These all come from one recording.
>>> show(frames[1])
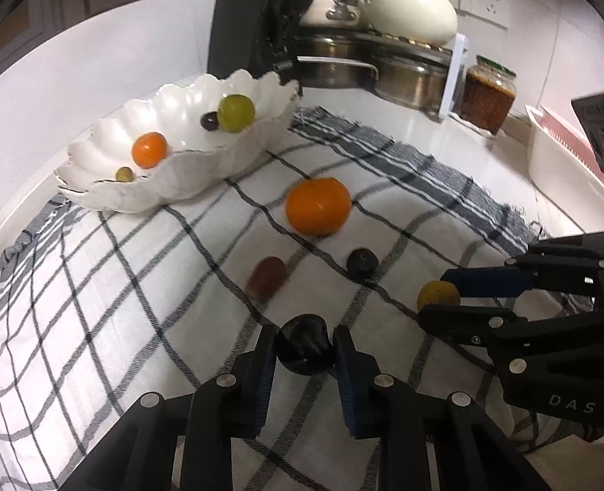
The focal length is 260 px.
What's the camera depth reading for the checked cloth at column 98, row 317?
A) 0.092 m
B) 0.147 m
B) 0.147 m
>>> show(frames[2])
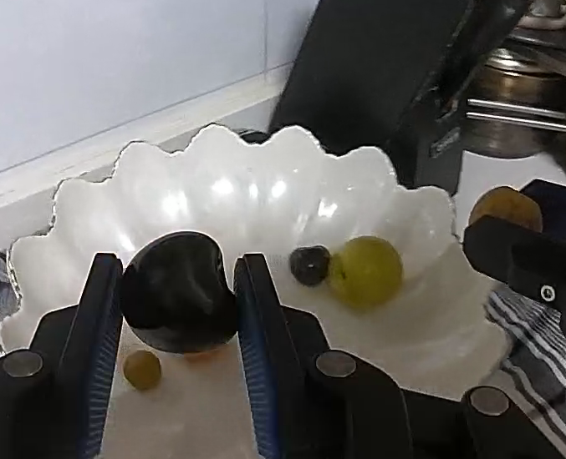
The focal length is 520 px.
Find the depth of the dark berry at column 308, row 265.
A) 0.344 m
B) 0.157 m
A) 0.344 m
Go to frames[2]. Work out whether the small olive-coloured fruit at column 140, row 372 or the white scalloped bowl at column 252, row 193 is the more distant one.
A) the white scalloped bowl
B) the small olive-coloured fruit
A) the white scalloped bowl
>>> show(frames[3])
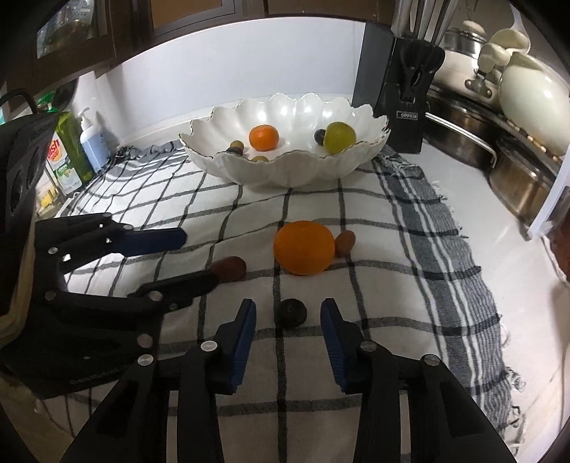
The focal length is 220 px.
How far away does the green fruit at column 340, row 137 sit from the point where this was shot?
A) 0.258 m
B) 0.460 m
A) 0.258 m
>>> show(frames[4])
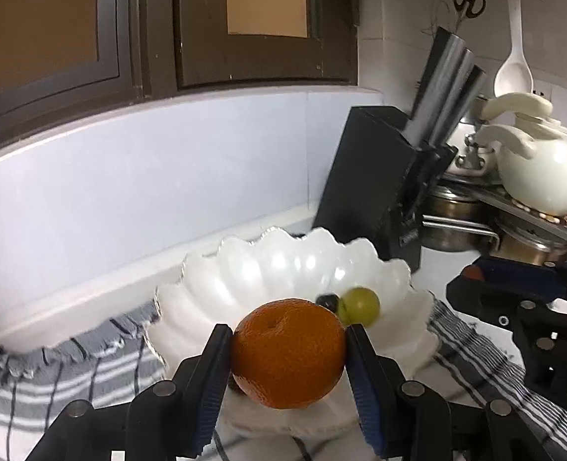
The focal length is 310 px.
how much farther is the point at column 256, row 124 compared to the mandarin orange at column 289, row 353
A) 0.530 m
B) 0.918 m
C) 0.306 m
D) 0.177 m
C) 0.306 m
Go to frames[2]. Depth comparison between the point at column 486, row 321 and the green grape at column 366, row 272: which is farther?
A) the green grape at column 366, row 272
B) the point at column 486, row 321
A) the green grape at column 366, row 272
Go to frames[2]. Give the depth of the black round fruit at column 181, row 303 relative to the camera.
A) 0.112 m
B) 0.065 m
A) 0.112 m
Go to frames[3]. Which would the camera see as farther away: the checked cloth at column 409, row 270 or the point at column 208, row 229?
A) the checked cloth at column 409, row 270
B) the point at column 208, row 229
B) the point at column 208, row 229
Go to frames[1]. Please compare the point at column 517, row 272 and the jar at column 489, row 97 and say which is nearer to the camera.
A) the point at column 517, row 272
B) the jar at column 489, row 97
A) the point at column 517, row 272
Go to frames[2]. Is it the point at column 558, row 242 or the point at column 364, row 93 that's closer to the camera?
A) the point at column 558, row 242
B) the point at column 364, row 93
A) the point at column 558, row 242
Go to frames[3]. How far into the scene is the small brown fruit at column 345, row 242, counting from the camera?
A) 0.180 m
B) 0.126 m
A) 0.180 m
